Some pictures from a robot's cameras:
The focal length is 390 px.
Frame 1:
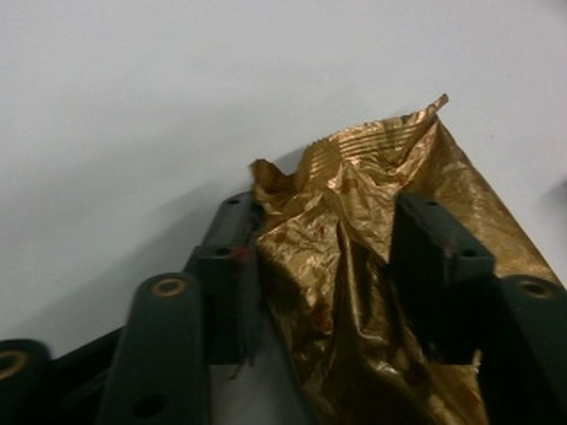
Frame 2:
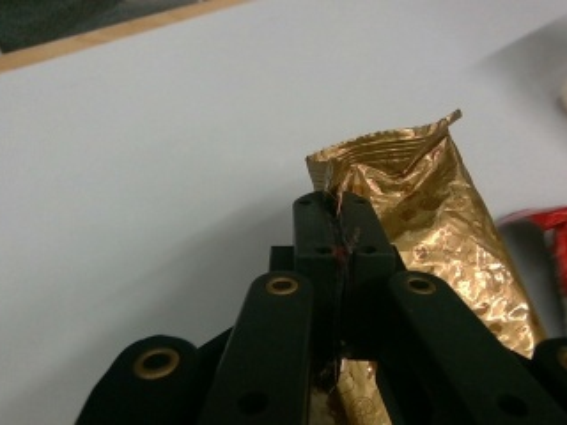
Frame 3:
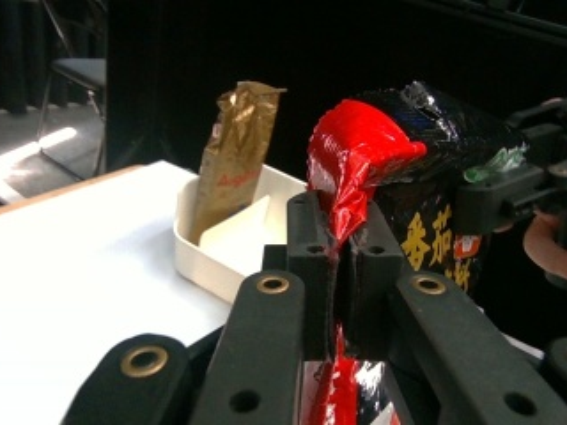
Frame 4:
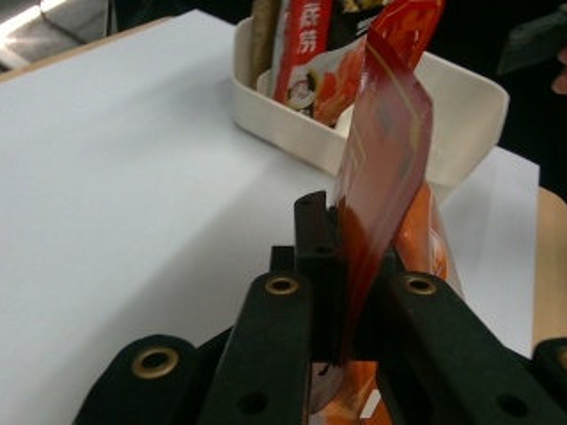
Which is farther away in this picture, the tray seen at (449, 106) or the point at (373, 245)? the tray seen at (449, 106)
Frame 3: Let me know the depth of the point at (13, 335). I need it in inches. 11.6 in
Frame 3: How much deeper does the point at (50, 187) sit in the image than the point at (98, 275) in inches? 48.8 in
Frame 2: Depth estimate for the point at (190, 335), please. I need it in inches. 5.7 in
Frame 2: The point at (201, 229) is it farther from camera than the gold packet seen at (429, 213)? yes
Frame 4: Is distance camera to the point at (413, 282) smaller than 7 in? yes
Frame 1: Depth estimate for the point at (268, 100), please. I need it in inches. 5.3 in
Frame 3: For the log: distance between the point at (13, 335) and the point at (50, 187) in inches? 60.2 in
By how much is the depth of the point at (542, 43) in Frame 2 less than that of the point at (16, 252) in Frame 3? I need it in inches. 2.5 in
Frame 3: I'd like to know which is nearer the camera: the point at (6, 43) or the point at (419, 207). the point at (419, 207)
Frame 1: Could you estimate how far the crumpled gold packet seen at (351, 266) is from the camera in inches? 3.4 in
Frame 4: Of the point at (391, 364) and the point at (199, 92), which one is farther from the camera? the point at (199, 92)
